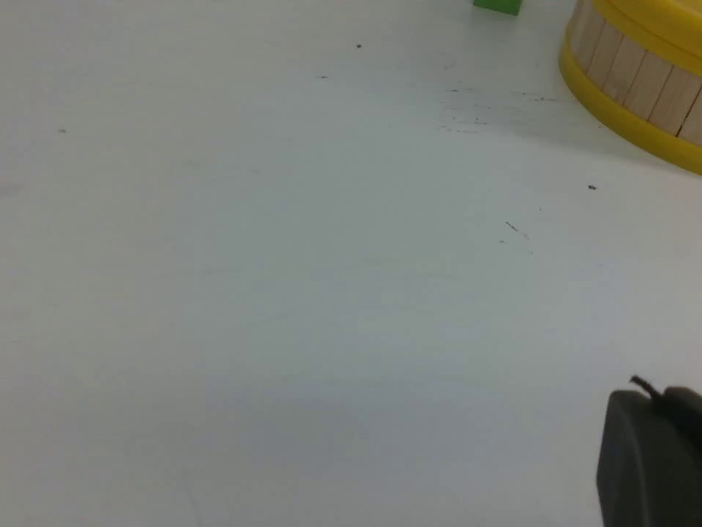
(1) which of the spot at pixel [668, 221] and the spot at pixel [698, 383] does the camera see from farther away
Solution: The spot at pixel [668, 221].
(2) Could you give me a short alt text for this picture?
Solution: Mostly empty white tabletop with objects at the edges
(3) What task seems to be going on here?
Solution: Unclear; no object is being handled
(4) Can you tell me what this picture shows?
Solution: A scuffed white surface fills most of the view, with a round yellow-rimmed object with wood-look slats at the upper right, a bit of something green at the top, and a dark gripper part at the lower right.
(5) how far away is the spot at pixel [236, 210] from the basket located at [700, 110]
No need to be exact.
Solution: Around 250 millimeters.
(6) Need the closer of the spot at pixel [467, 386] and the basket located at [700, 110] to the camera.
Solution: The spot at pixel [467, 386].
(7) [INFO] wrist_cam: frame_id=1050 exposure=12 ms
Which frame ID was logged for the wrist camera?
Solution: 1050
